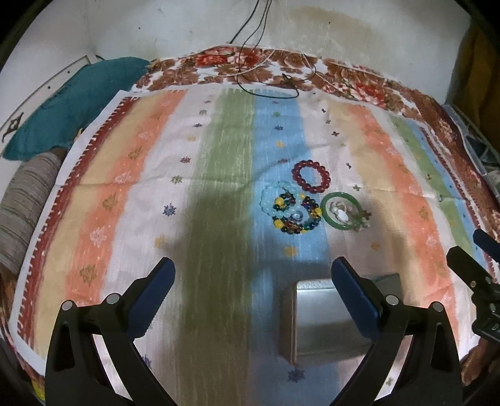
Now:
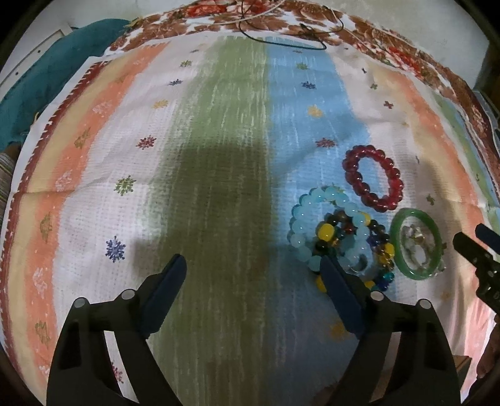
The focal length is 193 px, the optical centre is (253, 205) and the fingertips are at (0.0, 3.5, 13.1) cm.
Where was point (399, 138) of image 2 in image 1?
[334, 154]
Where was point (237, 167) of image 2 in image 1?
[236, 173]
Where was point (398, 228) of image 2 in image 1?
[325, 201]
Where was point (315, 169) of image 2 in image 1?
[275, 173]
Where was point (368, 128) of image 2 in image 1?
[311, 150]
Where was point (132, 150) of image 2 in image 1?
[177, 162]
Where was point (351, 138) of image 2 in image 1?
[298, 157]
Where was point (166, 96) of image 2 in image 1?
[194, 134]
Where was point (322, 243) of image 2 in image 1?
[277, 206]
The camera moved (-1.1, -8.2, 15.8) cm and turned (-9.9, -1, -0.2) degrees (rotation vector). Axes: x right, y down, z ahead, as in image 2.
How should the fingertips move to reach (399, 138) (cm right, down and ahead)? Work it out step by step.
In image 1: (334, 154)
Lens distortion: too large to triangulate
Depth by eye ≈ 18.8 cm
Right of the camera ≈ 19.2 cm
Down from the camera ≈ -8.9 cm
From the fingertips = (right, down, depth) - fingertips = (19.2, -8.9, 18.8) - (0.0, 3.5, 13.1) = (19.2, -12.4, 5.7) cm
Between the fingers? no
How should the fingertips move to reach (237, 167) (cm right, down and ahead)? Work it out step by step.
In image 1: (236, 173)
Lens distortion: small
With the camera's turn undone = (236, 173) rotated by (9.9, 1, 0.2) degrees = (239, 137)
Disparity in y = 137 - 167 = -30 px
Pixels from centre = 137 - 205 = -68 px
Depth = (focal length × move down - pixels from centre × move ahead) / disparity = (193 × (-8.2) - (-68) × 15.8) / (-30) = (-1582.6 - (-1074.4)) / (-30) = -508.2 / (-30) = 16.9 cm
Right of the camera ≈ -1.4 cm
Down from the camera ≈ -3.5 cm
From the fingertips = (right, down, depth) - fingertips = (-1.4, -3.5, 16.9) - (0.0, 3.5, 13.1) = (-1.4, -7.0, 3.8) cm
Between the fingers? no
